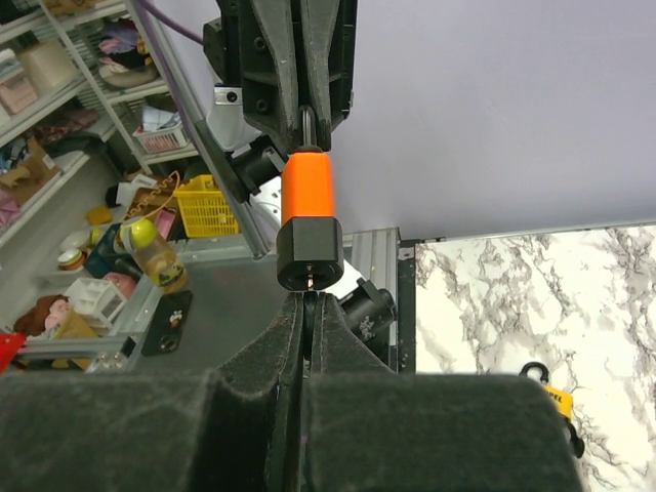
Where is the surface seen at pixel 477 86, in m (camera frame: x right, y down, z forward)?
(0.226, -0.249, 0.617)

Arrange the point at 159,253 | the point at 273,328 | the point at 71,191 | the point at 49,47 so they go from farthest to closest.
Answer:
1. the point at 71,191
2. the point at 49,47
3. the point at 159,253
4. the point at 273,328

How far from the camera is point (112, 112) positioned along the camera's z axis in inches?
86.83

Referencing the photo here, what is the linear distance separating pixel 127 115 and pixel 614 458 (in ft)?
8.408

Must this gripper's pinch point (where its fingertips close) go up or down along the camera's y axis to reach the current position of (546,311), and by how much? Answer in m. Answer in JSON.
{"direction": "down", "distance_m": 0.077}

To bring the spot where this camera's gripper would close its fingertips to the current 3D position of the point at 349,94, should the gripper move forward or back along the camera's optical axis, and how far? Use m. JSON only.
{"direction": "forward", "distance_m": 0.082}

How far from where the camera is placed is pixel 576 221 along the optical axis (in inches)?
29.93

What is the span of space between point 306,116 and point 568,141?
654 millimetres

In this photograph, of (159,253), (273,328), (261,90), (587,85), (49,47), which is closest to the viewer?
(273,328)

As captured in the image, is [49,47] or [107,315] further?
[49,47]

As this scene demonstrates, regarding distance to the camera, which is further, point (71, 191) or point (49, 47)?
point (71, 191)

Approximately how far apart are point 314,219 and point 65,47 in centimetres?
263.7

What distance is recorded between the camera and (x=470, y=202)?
76.4 cm

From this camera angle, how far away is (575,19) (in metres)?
0.541

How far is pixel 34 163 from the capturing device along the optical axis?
1869mm

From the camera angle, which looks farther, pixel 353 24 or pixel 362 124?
pixel 362 124

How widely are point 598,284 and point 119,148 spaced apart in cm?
266.8

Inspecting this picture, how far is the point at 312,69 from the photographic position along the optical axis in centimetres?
16.6

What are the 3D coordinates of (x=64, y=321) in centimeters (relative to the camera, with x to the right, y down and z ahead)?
(-111.5, 30.6, 166.4)

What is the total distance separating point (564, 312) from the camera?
1.994 ft

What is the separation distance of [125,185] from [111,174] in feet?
1.836

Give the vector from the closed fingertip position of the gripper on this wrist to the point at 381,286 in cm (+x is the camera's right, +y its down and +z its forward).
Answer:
(9.9, 5.0, 58.7)

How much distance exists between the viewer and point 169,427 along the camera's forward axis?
32 millimetres

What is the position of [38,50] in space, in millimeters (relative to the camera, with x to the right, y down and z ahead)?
(-1456, -984, 1982)

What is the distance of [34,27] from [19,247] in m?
1.109

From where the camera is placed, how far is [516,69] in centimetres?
59.2

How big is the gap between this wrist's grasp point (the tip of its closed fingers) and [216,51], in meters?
0.248
